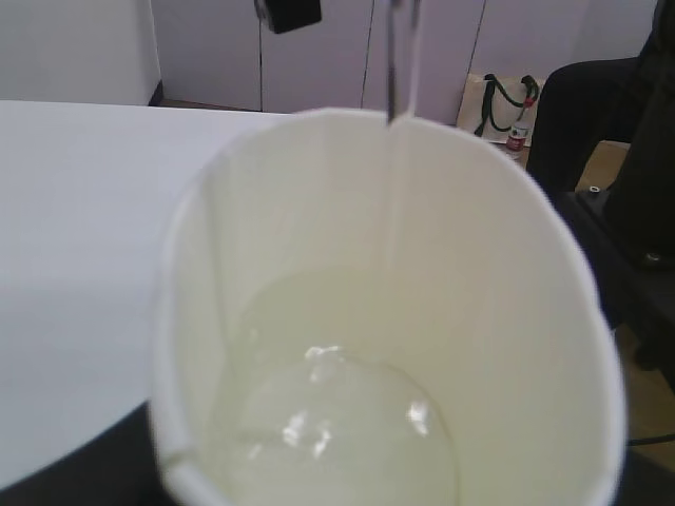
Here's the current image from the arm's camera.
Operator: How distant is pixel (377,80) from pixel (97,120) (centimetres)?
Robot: Roughly 150 centimetres.
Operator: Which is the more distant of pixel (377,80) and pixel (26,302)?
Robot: Pixel (377,80).
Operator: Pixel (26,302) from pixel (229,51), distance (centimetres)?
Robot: Roughly 160 centimetres.
